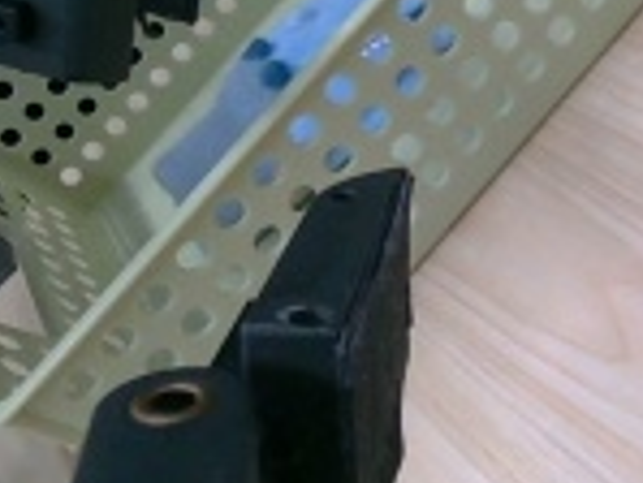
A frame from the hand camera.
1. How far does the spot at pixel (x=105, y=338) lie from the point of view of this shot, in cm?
approx. 26.5 centimeters
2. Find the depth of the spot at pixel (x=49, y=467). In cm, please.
approx. 38.9 centimeters
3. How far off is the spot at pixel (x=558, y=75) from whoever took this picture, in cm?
approx. 29.0 centimeters
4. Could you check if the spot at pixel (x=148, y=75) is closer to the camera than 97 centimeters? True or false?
true
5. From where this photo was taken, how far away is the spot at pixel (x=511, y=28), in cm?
approx. 27.3 centimeters
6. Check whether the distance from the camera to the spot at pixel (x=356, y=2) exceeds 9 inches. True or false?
true
